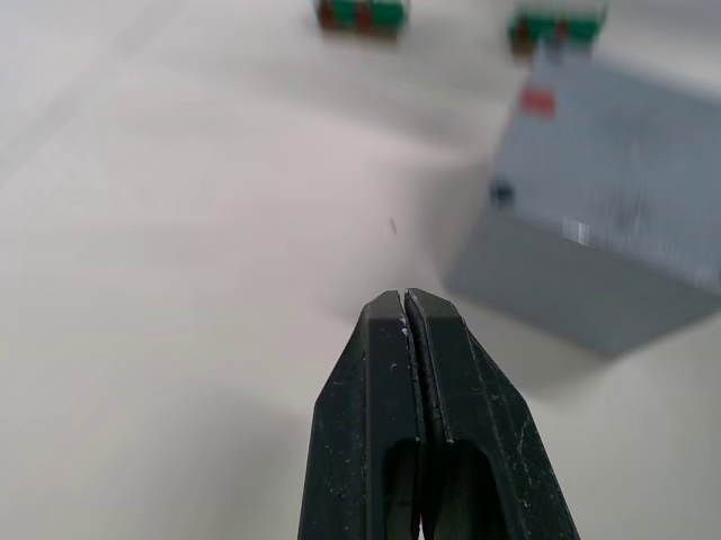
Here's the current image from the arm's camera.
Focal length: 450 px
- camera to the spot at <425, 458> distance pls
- 5.8 cm
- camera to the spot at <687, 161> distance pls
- 11.6 cm
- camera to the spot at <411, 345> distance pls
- 7.1 cm
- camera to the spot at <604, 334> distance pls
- 12.8 cm
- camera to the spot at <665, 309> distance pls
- 11.2 cm
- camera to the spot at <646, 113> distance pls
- 12.5 cm
